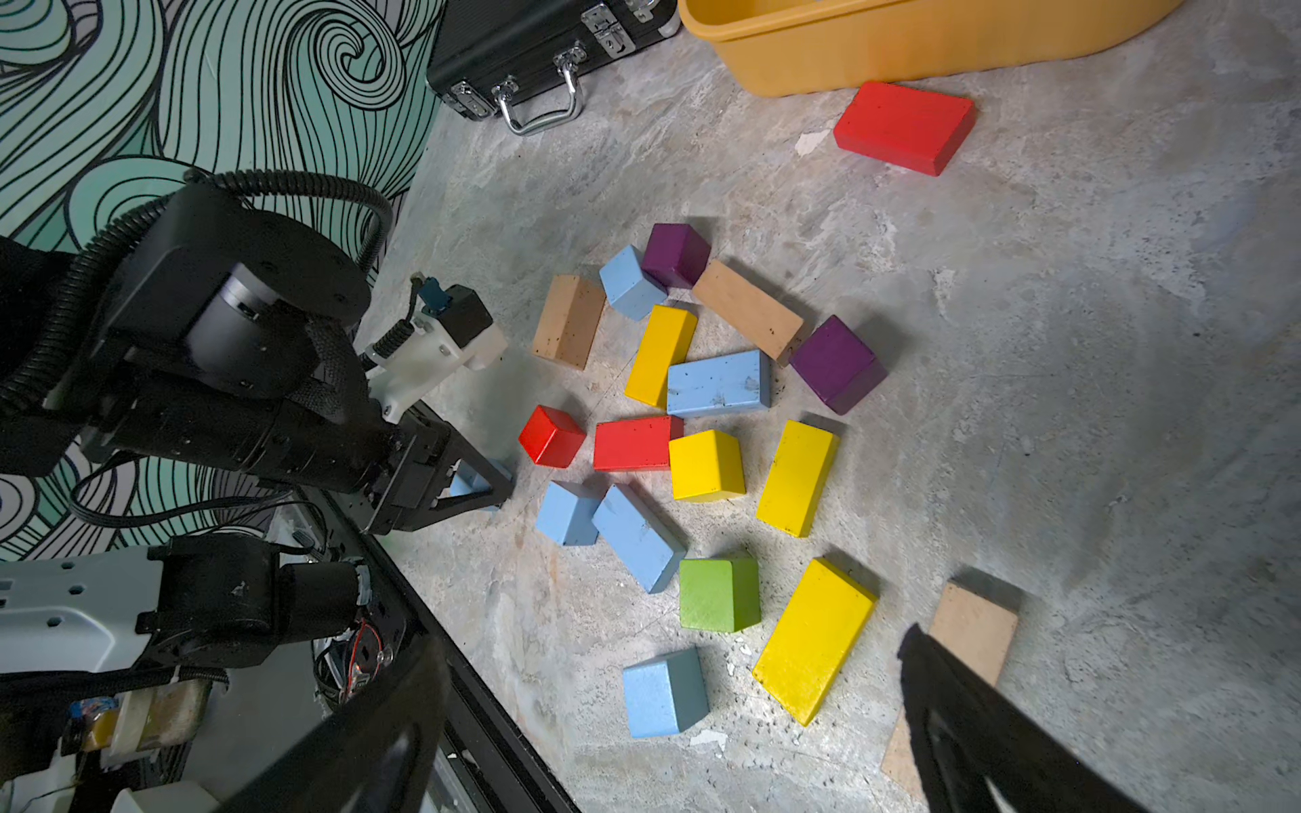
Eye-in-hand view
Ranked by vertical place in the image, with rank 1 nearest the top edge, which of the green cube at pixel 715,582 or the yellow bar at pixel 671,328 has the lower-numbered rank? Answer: the yellow bar
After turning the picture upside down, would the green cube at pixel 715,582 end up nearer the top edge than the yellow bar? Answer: yes
